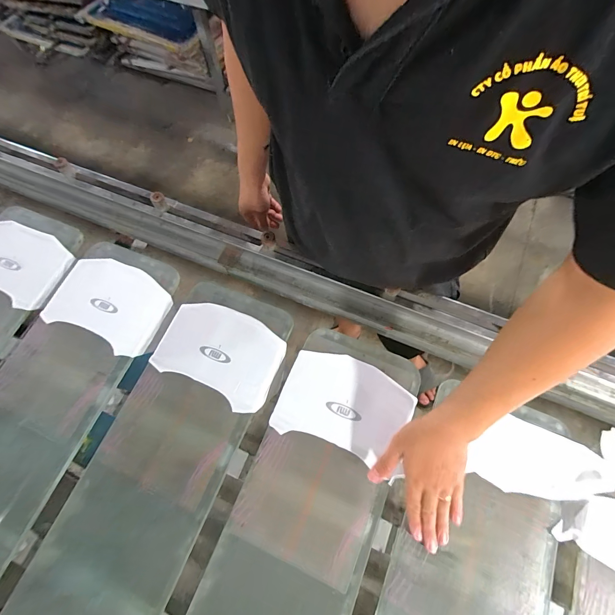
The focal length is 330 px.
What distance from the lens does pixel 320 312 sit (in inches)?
55.16

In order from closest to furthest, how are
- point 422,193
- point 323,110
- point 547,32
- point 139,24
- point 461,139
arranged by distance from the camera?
point 547,32 < point 461,139 < point 323,110 < point 422,193 < point 139,24

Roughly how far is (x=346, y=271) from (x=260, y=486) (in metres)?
0.335

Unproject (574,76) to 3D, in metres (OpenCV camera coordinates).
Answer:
(0.131, -0.114, 0.161)

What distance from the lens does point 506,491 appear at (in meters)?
0.461

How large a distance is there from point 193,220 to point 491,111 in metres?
0.575

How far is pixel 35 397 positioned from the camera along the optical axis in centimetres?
52.7

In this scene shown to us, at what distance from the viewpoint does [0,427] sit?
1.694 ft

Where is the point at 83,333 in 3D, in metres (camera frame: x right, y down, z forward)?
(-0.398, 0.046, 0.582)

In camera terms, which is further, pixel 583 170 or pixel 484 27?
pixel 583 170

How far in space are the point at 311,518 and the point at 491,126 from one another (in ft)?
1.615

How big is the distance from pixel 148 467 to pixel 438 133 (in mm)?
553

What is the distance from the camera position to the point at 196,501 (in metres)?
0.478

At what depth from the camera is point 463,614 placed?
421 millimetres

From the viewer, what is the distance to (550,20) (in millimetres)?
148

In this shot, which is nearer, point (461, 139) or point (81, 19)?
point (461, 139)

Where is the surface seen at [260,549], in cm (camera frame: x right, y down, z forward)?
(-6.5, 32.9, 44.6)

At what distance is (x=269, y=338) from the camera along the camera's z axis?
0.560m

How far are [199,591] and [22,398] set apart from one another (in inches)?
15.86

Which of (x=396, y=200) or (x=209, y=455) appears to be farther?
(x=209, y=455)

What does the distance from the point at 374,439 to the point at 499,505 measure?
188 millimetres

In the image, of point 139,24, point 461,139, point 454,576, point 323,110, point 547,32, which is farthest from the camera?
point 139,24

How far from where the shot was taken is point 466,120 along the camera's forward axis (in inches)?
7.83
